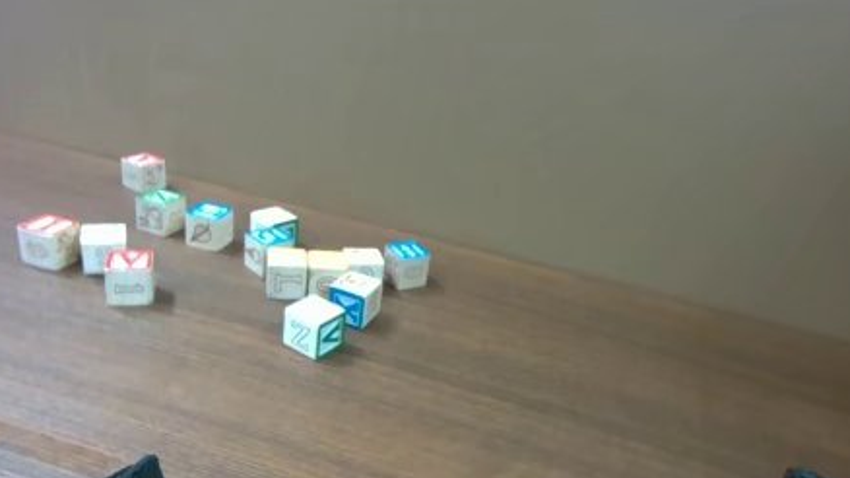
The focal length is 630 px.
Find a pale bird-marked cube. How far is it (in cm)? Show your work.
Position in the image: (45, 232)
Endpoints: (48, 214), (48, 269)
Span in pixels = 269 − 214 = 55 px
Real span ≈ 4.2 cm
Distance from the camera = focal length × real span / span in pixels = 630 × 4.2 / 55 = 48.1 cm
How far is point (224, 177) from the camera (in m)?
0.682
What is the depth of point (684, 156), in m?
0.577
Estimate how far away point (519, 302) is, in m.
0.563
